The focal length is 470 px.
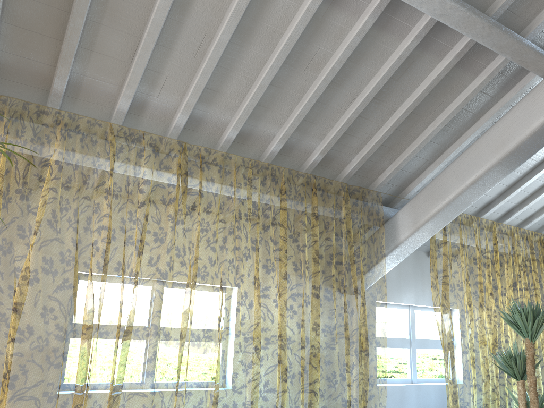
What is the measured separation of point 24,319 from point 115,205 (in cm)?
249

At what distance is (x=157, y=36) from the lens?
297 centimetres

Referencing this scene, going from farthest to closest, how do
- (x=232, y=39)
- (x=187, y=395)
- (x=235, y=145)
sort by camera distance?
(x=187, y=395) → (x=235, y=145) → (x=232, y=39)

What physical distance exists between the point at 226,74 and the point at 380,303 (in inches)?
297

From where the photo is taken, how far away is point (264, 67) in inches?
132

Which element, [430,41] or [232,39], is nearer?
[232,39]

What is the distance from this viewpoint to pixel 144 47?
3.01 m

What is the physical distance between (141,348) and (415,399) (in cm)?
490

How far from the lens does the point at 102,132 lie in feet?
30.1

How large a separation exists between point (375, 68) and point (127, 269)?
6595 millimetres

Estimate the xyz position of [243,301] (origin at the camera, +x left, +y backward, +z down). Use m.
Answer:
(0.53, -8.86, 1.83)

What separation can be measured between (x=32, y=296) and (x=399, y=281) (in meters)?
6.25

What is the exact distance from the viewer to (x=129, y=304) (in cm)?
850

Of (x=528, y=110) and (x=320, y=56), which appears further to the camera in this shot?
(x=528, y=110)

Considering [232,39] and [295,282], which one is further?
[295,282]

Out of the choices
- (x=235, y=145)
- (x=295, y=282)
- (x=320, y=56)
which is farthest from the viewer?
(x=295, y=282)

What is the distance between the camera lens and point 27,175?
8647 mm

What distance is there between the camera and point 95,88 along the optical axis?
3242mm

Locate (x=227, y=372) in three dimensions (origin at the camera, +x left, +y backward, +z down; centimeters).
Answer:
(79, -842, 301)

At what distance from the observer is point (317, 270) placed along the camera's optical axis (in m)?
13.8

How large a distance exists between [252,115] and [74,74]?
131 centimetres

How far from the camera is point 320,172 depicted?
442cm

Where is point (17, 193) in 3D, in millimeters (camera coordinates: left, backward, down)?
(4711, -8712, -201)
